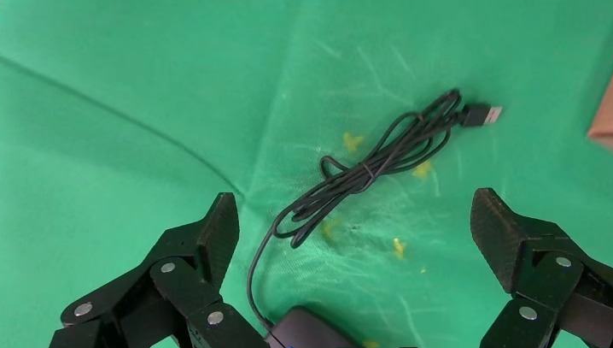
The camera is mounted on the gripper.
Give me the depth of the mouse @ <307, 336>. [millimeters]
254 mm
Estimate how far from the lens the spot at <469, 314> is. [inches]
11.0 in
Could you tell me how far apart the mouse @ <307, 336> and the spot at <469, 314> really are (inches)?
5.1 in
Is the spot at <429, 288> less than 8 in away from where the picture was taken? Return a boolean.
False
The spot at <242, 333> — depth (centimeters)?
7.7 cm
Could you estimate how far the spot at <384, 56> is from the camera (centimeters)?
24.4 cm
